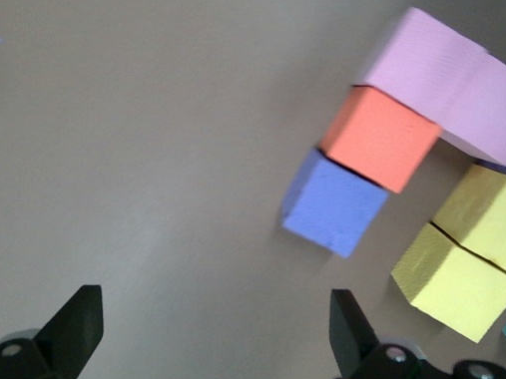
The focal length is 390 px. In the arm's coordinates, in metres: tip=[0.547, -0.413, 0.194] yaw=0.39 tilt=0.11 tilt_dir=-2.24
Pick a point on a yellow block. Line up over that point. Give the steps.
Yellow block: pixel (452, 285)
Going straight down, the gripper lands at: (251, 198)
Offset right in the image ≈ 0.162 m
Offset up in the image ≈ -0.057 m
Image right, in the arm's axes = (cos(yaw), sin(yaw)) = (cos(0.39), sin(0.39)) = (0.925, 0.380)
Image up, in the arm's axes = (-sin(yaw), cos(yaw)) = (-0.380, 0.925)
Move = offset right × image right + offset up × image up = 0.162 × (0.925, 0.380) + (-0.057) × (-0.380, 0.925) = (0.172, 0.009) m
Target = tip + move = (0.547, -0.413) + (0.172, 0.009) = (0.719, -0.404) m
Distance to move = √(0.172² + 0.009²) = 0.172 m
Lined up before moving (within 0.02 m)? 0.172 ≥ 0.02, so no
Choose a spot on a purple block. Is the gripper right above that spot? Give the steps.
Purple block: pixel (330, 203)
Going straight down, the gripper lands at: (251, 198)
Offset right in the image ≈ 0.065 m
Offset up in the image ≈ 0.011 m
Image right, in the arm's axes = (cos(yaw), sin(yaw)) = (cos(0.39), sin(0.39)) = (0.925, 0.380)
Image up, in the arm's axes = (-sin(yaw), cos(yaw)) = (-0.380, 0.925)
Move = offset right × image right + offset up × image up = 0.065 × (0.925, 0.380) + 0.011 × (-0.380, 0.925) = (0.056, 0.035) m
Target = tip + move = (0.547, -0.413) + (0.056, 0.035) = (0.603, -0.378) m
Distance to move = √(0.056² + 0.035²) = 0.066 m
Lined up (within 0.02 m)? 0.066 ≥ 0.02, so no
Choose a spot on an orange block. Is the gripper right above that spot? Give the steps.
Orange block: pixel (376, 138)
Going straight down, the gripper lands at: (251, 198)
Offset right in the image ≈ 0.099 m
Offset up in the image ≈ 0.061 m
Image right, in the arm's axes = (cos(yaw), sin(yaw)) = (cos(0.39), sin(0.39)) = (0.925, 0.380)
Image up, in the arm's axes = (-sin(yaw), cos(yaw)) = (-0.380, 0.925)
Move = offset right × image right + offset up × image up = 0.099 × (0.925, 0.380) + 0.061 × (-0.380, 0.925) = (0.068, 0.094) m
Target = tip + move = (0.547, -0.413) + (0.068, 0.094) = (0.615, -0.319) m
Distance to move = √(0.068² + 0.094²) = 0.116 m
Lined up (within 0.02 m)? 0.116 ≥ 0.02, so no
